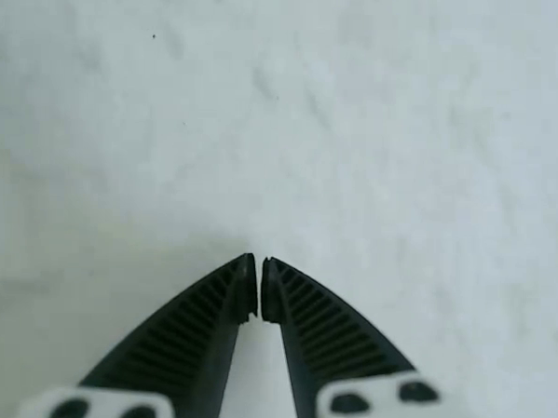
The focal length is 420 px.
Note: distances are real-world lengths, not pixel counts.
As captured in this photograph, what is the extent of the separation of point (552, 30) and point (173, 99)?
0.152 m

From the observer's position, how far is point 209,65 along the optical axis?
0.151 m

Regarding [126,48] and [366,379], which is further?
[126,48]

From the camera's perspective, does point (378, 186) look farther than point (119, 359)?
Yes

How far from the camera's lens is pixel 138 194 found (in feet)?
0.478

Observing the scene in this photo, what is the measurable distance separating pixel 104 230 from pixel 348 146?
0.302 feet

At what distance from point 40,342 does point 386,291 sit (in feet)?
0.399

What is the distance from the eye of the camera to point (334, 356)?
91mm

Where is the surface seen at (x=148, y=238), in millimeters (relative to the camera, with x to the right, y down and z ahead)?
(-45, 10, 146)

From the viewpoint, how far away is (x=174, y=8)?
0.493ft

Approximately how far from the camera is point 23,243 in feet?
0.464

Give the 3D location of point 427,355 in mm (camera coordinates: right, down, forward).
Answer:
(57, 56, 160)

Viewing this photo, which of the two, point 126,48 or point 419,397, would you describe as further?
point 126,48

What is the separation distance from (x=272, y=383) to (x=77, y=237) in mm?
83

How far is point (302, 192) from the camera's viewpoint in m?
0.155

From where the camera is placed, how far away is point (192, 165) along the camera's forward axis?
14.9cm

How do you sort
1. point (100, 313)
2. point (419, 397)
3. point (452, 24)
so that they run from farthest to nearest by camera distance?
1. point (452, 24)
2. point (100, 313)
3. point (419, 397)

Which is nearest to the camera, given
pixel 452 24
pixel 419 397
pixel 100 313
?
pixel 419 397

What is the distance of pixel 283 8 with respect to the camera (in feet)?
0.510

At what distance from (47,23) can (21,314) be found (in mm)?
99

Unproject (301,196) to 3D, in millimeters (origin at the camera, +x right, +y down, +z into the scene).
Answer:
(8, -4, 155)

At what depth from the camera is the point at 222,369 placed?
103 mm

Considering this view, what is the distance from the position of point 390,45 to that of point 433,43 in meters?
0.017
